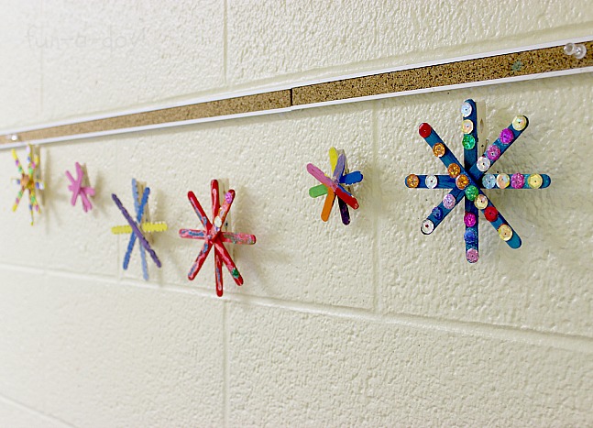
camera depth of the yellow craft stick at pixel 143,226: 86.9 centimeters.
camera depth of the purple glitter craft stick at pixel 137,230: 87.1 centimeters.
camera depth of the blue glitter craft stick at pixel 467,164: 63.3 centimeters.
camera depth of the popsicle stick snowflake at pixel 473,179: 63.0 centimeters.
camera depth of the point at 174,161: 85.7 centimeters.
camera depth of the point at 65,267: 100.2 centimeters.
